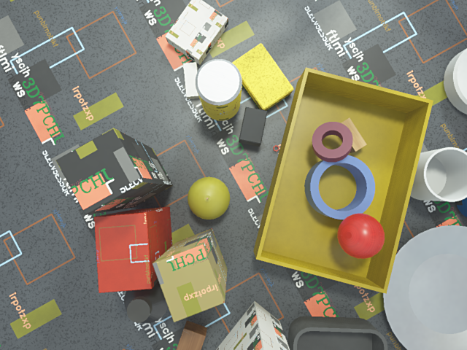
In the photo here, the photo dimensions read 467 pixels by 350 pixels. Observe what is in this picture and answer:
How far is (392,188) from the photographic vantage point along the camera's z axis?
60.2cm

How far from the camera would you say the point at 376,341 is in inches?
23.36

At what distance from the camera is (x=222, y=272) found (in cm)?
52.1

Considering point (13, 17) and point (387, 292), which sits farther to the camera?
point (13, 17)

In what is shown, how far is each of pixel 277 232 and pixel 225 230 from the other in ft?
0.288

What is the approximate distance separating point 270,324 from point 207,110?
341 mm

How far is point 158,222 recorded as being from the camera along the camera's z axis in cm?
52.2

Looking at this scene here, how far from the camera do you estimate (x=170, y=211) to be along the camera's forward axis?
622mm

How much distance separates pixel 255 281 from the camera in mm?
617

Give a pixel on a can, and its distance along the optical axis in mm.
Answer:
(219, 89), 508 mm

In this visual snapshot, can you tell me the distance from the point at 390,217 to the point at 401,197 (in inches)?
1.60

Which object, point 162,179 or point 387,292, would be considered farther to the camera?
point 387,292

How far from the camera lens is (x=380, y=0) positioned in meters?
0.639

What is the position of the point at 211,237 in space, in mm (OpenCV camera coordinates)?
(-34, 94, 552)

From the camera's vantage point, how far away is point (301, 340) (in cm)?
61.0

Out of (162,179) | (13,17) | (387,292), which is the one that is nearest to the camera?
(162,179)

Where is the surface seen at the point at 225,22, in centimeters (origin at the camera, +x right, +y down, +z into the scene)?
(-1.4, -25.5, 61.1)

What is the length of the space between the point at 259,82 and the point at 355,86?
15.2 centimetres
